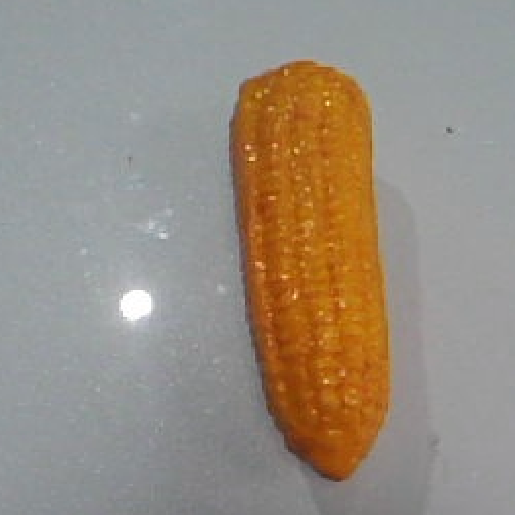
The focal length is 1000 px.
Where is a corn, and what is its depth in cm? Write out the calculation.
Location: (301, 129)
Opposite edges: (294, 64), (329, 478)
Size in the image = √((329 − 294)² + (478 − 64)²) = 415 px
Actual size ≈ 12.9 cm
Depth = focal length × actual size / size in the image = 1000 × 12.9 / 415 = 31.1 cm
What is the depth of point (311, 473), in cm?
29.7
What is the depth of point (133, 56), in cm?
37.7
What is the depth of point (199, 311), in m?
0.325
